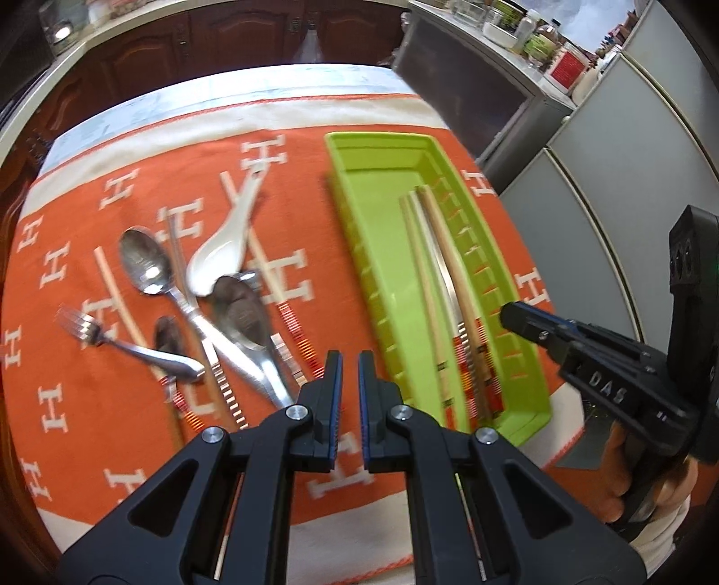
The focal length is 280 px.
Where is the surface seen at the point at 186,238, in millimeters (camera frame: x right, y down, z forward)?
(-146, -39, 210)

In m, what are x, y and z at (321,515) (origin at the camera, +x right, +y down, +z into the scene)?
(-0.023, 0.172, 0.151)

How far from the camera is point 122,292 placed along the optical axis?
0.178 metres

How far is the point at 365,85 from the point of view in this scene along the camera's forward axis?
36.8cm

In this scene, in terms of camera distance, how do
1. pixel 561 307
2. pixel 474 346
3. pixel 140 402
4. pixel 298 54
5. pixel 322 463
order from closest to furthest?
pixel 322 463
pixel 140 402
pixel 474 346
pixel 561 307
pixel 298 54

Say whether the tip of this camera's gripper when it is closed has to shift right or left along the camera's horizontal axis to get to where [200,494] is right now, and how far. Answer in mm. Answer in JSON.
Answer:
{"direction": "left", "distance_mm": 36}

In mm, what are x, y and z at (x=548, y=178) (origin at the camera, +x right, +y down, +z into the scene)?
(452, -239, 487)

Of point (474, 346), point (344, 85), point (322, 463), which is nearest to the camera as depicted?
point (322, 463)

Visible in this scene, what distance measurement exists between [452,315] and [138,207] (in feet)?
1.043

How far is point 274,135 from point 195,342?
0.233 m

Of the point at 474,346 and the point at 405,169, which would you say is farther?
the point at 405,169

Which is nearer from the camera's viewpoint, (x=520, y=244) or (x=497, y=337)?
(x=497, y=337)

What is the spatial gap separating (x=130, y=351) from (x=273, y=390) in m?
0.124

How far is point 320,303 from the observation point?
0.215 m

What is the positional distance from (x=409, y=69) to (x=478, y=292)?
91.9 centimetres

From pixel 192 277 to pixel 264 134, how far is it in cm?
18.5

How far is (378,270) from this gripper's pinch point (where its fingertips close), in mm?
69

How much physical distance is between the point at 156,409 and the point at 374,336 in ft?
0.602

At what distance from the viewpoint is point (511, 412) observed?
0.660 feet

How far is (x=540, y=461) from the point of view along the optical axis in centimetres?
19.4

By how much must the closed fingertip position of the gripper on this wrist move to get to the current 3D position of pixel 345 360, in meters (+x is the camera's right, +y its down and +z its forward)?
(-0.005, 0.023, 0.072)

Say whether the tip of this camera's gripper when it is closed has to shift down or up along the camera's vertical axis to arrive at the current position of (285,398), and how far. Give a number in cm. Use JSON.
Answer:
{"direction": "down", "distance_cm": 4.2}

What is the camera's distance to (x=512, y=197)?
0.603 metres

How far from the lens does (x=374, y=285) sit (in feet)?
0.657

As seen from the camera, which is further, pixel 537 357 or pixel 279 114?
pixel 279 114

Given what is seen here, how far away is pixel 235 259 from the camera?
20.4 cm

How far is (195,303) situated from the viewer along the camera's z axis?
18.9cm
